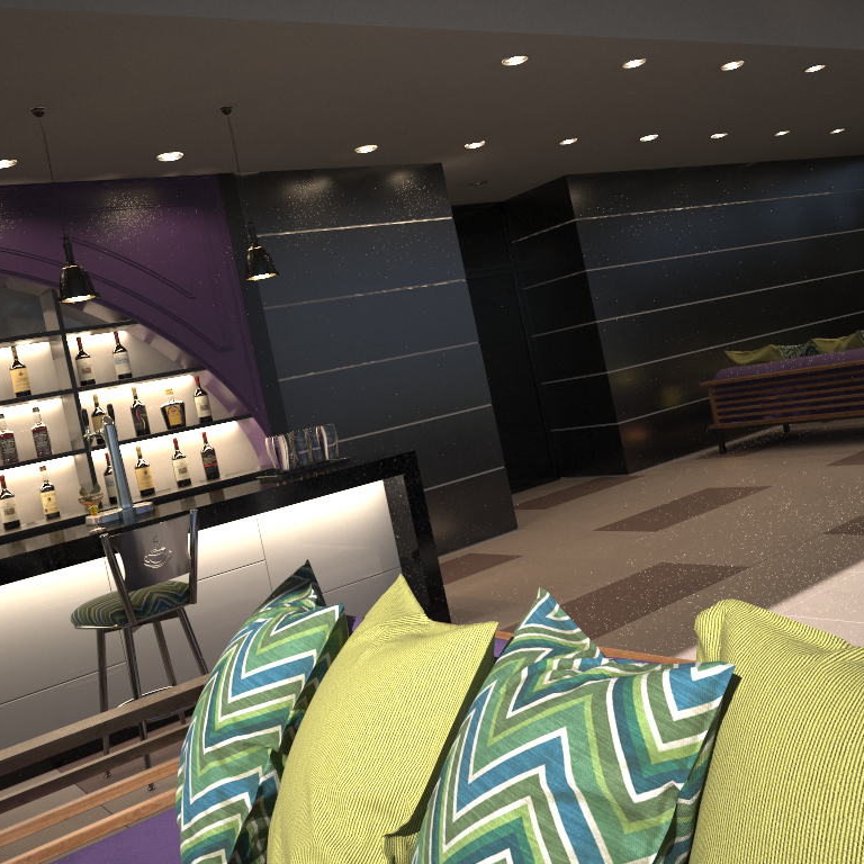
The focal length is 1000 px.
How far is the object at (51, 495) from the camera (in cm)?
560.2
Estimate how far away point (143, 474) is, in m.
5.820
